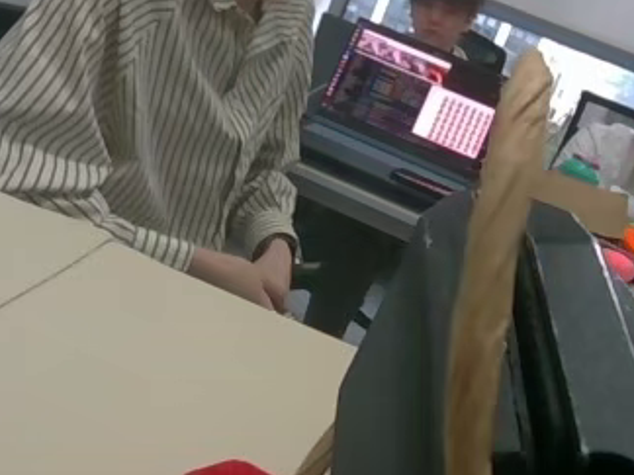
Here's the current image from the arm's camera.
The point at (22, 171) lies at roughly 834mm from the camera.
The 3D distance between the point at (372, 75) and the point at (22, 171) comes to 835mm.
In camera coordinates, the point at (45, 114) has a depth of 846mm.
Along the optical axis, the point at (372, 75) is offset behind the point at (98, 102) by 617mm.
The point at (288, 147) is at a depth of 1091mm.
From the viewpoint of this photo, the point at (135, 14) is 867mm away.
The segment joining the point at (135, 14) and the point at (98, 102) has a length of 110mm.
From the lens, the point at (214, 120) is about 954mm away.
